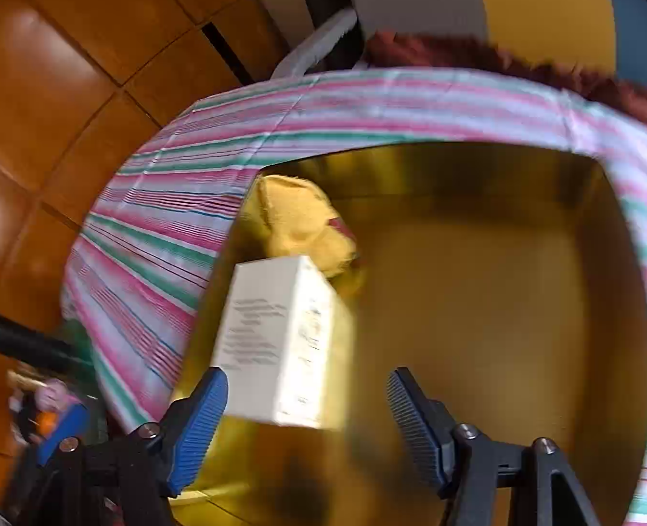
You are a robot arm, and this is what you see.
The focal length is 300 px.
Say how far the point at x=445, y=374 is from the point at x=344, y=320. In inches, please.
3.1 in

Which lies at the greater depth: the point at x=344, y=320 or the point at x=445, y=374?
the point at x=344, y=320

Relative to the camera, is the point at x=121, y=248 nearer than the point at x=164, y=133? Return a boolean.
true

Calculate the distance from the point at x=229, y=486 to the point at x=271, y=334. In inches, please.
5.3 in

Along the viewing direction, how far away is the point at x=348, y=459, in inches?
6.0 in

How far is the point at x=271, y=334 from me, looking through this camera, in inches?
6.0 in

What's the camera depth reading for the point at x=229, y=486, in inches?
6.5 in

